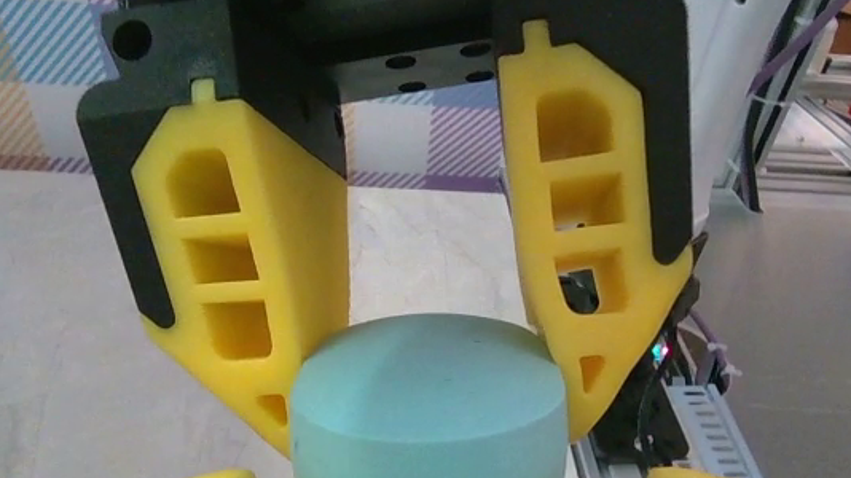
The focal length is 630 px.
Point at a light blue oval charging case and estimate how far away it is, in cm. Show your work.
Location: (429, 421)
Edges: (292, 454), (564, 454)
Apparent size = 564 - 292 = 272 px
Physical size ≈ 3.6 cm
Distance from the camera = focal length · physical size / apparent size = 630 · 3.6 / 272 = 8.3 cm
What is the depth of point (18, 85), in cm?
66.2
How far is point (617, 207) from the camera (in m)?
0.092
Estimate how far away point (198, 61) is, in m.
0.090
